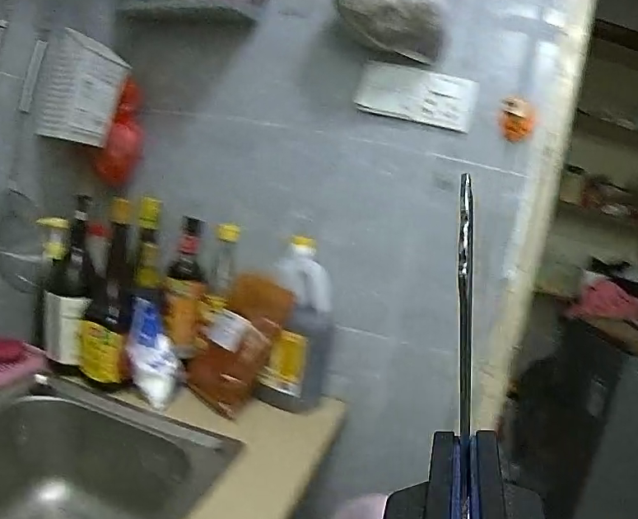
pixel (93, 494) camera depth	619 millimetres
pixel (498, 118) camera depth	730 millimetres
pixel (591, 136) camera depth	1884 millimetres
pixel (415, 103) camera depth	752 millimetres
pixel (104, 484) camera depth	619 millimetres
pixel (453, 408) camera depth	775 millimetres
